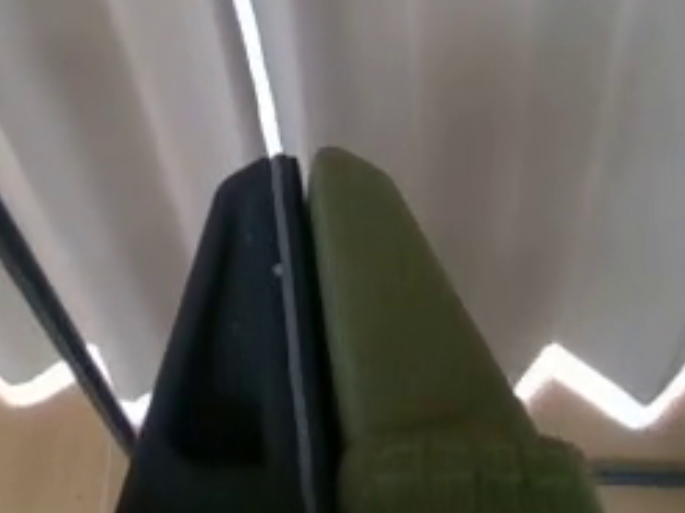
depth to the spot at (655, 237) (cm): 88
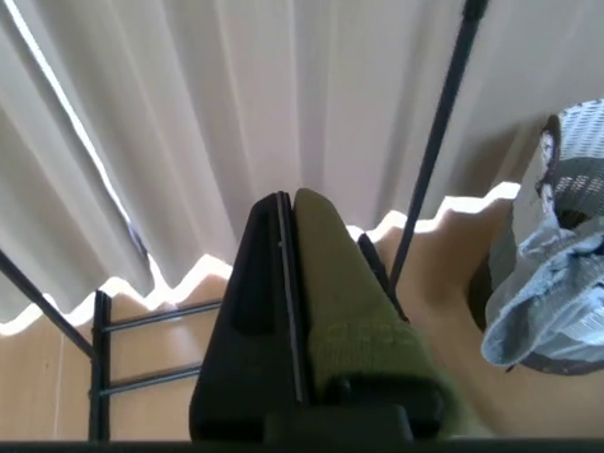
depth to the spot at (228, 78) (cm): 73
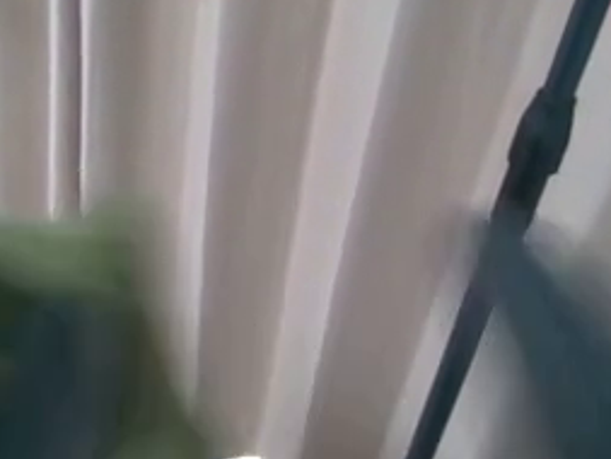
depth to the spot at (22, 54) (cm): 90
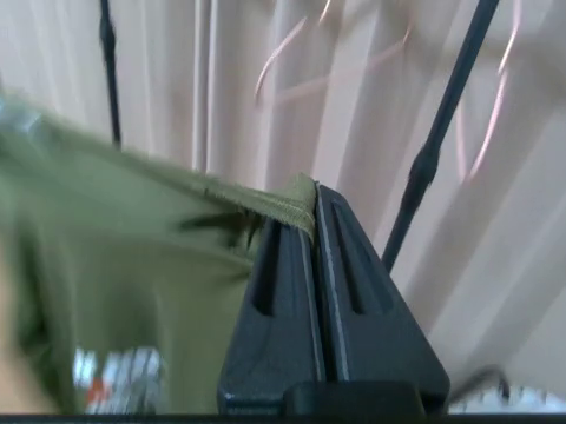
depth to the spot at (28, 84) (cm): 111
